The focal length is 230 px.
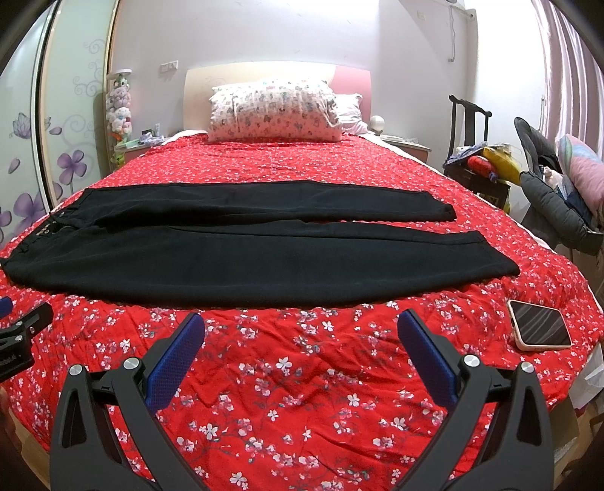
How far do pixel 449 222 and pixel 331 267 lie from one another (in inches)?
12.51

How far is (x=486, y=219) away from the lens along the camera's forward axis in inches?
16.70

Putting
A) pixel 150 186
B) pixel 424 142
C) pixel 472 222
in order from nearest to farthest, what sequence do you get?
pixel 472 222 → pixel 150 186 → pixel 424 142

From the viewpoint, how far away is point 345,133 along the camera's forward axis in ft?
4.61

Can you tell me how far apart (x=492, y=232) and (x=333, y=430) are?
1.620 ft

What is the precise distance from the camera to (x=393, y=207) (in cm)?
41.7

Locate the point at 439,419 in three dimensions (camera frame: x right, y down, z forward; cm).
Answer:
(9.6, 12.1, 10.7)

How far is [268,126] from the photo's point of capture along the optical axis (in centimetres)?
103.8

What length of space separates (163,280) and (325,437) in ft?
0.69

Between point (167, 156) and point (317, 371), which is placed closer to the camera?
point (317, 371)

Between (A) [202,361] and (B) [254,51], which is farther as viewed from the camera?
(B) [254,51]

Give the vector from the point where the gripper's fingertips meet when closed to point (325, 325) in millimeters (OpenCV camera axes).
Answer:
(18, 26, 47)

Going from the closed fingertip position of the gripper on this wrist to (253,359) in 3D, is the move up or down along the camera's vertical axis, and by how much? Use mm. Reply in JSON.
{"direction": "down", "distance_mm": 43}

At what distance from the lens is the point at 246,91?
102.0 cm

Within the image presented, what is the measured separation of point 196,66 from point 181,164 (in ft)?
4.63

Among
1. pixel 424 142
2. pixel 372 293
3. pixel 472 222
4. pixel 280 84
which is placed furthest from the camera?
pixel 424 142

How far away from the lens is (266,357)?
150 mm

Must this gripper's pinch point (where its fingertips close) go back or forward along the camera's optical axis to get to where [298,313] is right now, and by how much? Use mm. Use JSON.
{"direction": "forward", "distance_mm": 56}

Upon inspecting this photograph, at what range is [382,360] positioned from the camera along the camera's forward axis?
0.501 feet

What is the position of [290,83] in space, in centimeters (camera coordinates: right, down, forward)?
(-6.0, -85.4, 100.9)

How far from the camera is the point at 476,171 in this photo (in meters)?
1.15

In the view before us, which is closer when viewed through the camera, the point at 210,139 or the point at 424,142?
the point at 210,139

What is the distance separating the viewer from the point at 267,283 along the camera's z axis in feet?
0.74

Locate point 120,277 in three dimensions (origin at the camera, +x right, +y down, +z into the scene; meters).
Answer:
(-0.210, 0.036, 0.208)

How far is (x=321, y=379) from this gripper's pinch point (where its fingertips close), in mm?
59

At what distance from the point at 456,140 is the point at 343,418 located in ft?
7.02

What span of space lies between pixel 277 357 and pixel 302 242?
0.547 ft
